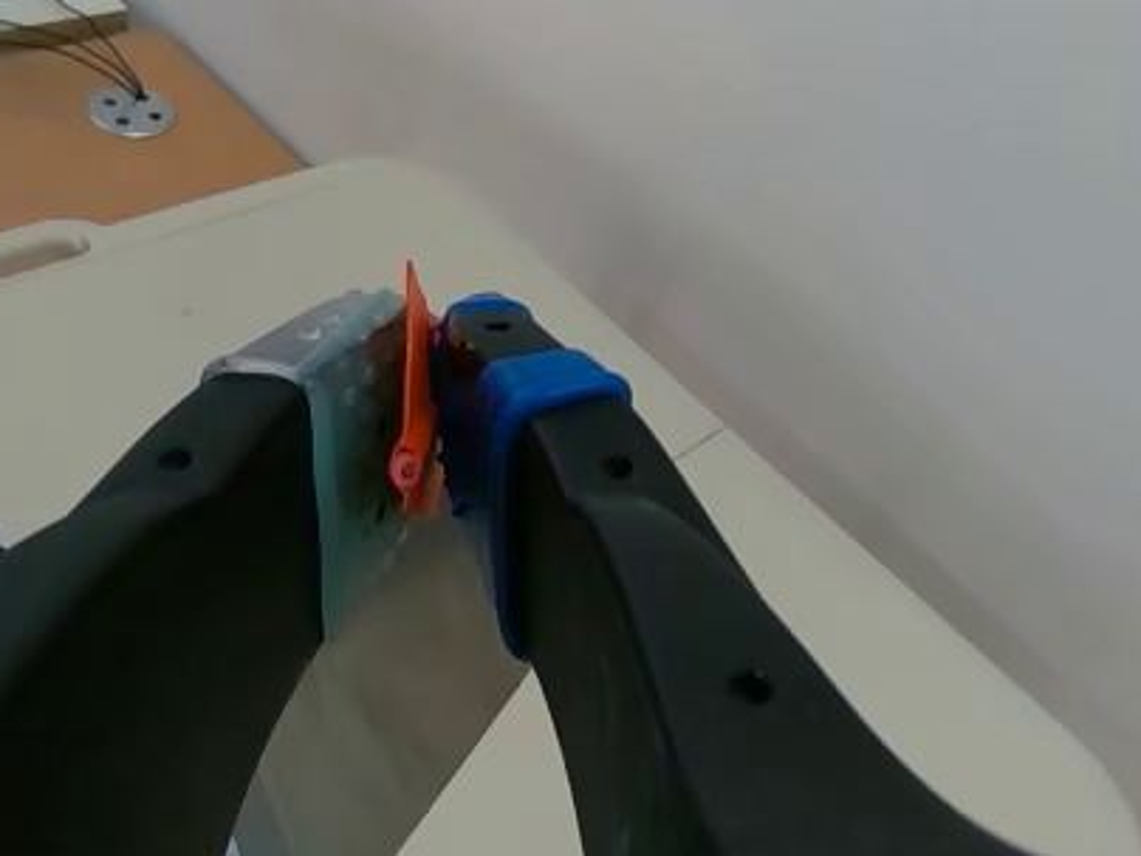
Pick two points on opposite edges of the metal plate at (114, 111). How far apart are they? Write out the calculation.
Actual size ~ 7.2 cm
Edges: (88, 113), (173, 113)
Apparent size = 173 - 88 = 85 px
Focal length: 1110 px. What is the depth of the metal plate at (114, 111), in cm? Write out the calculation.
Depth = focal length * actual size / apparent size = 1110 * 7.2 / 85 = 94.0 cm
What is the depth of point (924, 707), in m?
0.487
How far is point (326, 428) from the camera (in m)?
0.106
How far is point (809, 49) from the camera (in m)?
0.632
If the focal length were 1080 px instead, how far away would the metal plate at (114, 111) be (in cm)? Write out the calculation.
Depth = focal length * actual size / apparent size = 1080 * 7.2 / 85 = 91.5 cm
